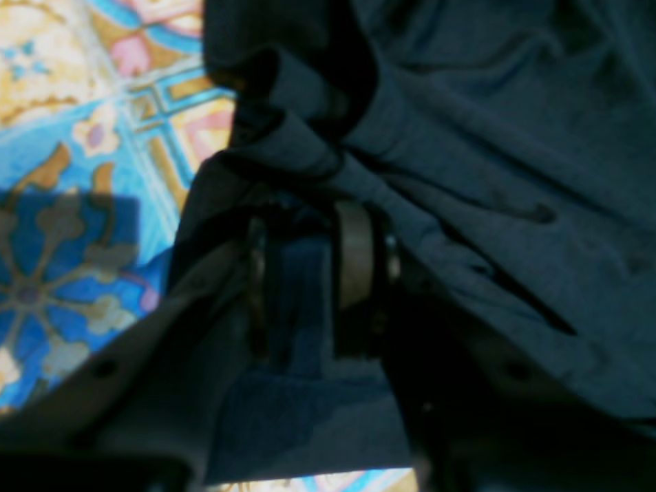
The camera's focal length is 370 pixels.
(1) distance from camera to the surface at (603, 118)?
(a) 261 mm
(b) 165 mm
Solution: b
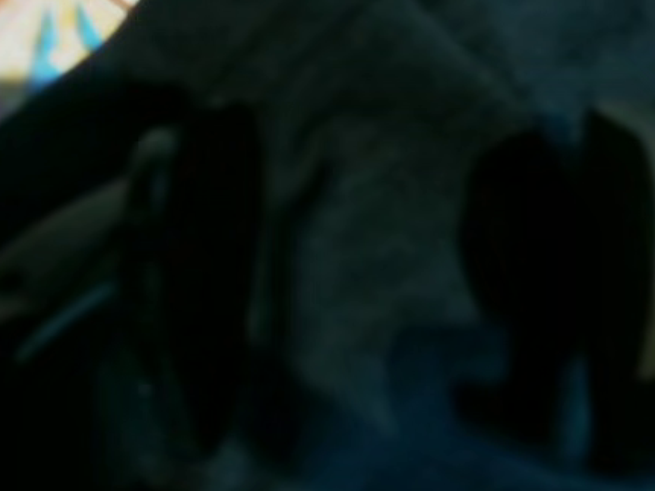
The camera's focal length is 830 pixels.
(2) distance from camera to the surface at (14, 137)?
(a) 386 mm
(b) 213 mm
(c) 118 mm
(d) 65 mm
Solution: c
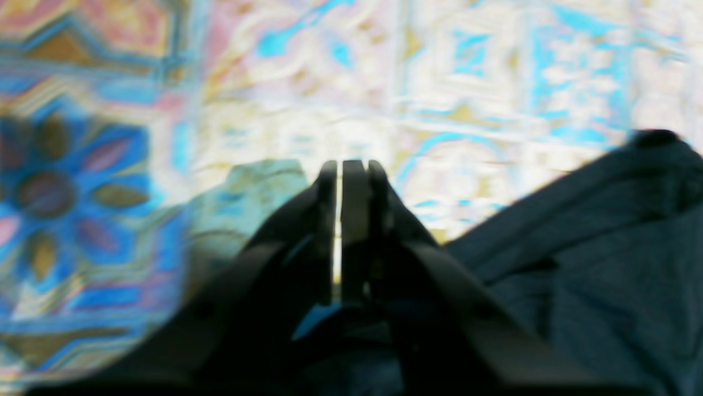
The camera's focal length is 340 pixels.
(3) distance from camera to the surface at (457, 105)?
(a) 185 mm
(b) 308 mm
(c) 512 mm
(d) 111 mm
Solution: a
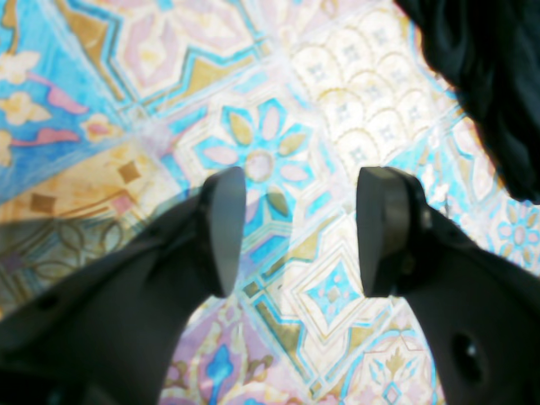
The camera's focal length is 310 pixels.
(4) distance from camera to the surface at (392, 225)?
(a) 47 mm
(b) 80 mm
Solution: b
